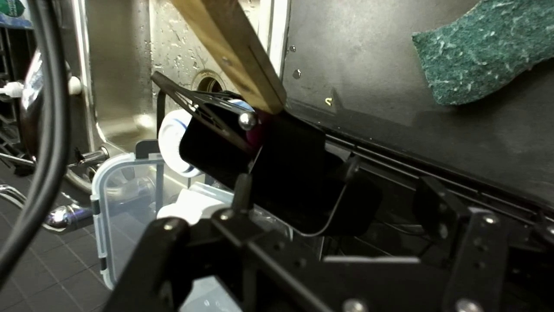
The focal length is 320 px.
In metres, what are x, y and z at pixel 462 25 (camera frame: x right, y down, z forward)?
(0.146, -0.103, 0.251)

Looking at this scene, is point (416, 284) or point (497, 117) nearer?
point (416, 284)

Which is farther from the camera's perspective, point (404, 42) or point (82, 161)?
point (82, 161)

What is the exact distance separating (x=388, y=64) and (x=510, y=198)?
0.524ft

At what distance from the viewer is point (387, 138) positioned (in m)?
0.336

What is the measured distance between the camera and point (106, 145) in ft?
2.400

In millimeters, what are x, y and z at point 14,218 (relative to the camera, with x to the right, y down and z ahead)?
(-563, 134, 679)

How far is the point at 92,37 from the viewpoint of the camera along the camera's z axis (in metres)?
0.695

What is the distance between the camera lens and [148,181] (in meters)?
0.393

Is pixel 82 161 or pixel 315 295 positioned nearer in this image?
pixel 315 295

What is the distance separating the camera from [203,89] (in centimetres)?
71.3

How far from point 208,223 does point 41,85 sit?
0.419 m

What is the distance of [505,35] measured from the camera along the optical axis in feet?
0.779

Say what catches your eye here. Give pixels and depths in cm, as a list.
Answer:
- cup (294, 173): 22.4 cm

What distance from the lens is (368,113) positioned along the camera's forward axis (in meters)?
0.342

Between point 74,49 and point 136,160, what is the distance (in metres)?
0.520

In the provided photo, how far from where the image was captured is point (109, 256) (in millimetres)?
393

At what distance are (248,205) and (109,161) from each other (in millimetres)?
287
